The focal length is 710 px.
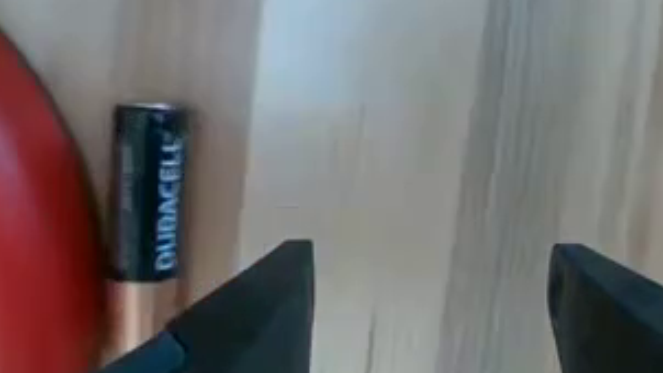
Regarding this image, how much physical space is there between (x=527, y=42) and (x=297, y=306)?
0.275 ft

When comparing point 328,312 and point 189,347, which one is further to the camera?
point 328,312

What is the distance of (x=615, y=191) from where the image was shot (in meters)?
0.15

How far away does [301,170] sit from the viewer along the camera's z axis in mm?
152

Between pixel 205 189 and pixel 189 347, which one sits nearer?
pixel 189 347

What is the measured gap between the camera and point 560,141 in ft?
0.48

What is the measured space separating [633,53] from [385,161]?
56 mm

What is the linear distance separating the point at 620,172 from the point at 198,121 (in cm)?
9.0

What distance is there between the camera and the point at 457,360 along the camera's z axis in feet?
0.51

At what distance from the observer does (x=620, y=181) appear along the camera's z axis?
0.15m

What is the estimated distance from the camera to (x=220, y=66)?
0.15 m

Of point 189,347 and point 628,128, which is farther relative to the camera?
point 628,128

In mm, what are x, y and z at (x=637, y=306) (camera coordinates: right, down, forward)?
(35, 14, 80)

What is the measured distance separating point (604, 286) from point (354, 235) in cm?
7.3

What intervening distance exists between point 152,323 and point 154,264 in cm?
1.6

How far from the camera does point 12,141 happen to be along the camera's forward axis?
5.38 inches

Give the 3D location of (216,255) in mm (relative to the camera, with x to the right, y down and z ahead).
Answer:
(-25, 15, 156)

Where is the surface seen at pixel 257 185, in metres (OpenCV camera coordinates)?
(-0.015, 0.000, 0.154)

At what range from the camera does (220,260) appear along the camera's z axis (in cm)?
15.7

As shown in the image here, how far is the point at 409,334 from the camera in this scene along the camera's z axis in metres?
0.15

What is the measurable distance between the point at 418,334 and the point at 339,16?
0.07m
